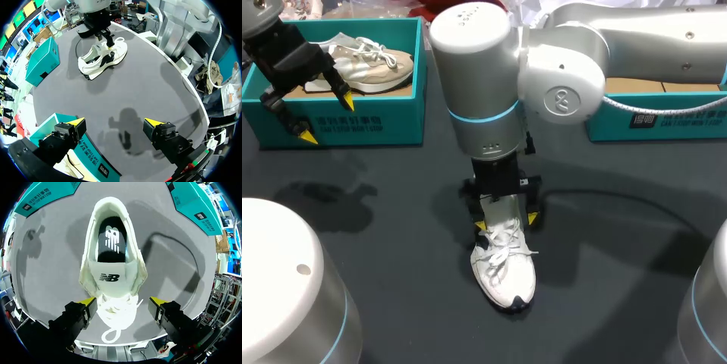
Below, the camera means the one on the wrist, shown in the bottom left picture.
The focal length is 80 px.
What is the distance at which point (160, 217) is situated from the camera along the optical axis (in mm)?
203

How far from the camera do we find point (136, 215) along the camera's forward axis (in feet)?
0.634

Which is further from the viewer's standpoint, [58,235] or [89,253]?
[58,235]

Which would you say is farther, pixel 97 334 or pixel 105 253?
pixel 97 334

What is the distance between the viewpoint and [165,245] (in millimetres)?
217

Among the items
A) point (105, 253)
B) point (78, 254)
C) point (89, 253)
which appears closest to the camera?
point (89, 253)

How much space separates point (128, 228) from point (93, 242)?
0.066 m

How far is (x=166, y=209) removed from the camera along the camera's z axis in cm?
20.0

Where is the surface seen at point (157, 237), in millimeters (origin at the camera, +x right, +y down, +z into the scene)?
(108, -96, 211)

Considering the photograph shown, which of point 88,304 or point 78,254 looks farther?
point 78,254

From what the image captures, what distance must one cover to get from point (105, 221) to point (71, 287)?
19.6 cm

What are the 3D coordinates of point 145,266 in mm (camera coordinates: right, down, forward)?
(67, -8, 218)

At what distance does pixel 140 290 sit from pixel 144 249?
11.6 centimetres

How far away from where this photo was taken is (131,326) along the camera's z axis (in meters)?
0.244

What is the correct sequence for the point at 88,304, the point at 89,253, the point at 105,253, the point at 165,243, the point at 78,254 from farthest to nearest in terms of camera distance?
the point at 165,243
the point at 78,254
the point at 105,253
the point at 89,253
the point at 88,304

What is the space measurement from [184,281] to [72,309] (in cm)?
36.0

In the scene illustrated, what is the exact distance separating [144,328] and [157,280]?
0.213 meters

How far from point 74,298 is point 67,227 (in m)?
0.215

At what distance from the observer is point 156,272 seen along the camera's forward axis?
22.5 centimetres

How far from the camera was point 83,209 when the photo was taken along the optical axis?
16.9cm

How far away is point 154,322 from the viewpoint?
0.257 m

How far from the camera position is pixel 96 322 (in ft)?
0.731

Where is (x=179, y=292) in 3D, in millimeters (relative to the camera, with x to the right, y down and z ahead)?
(233, 93, 254)
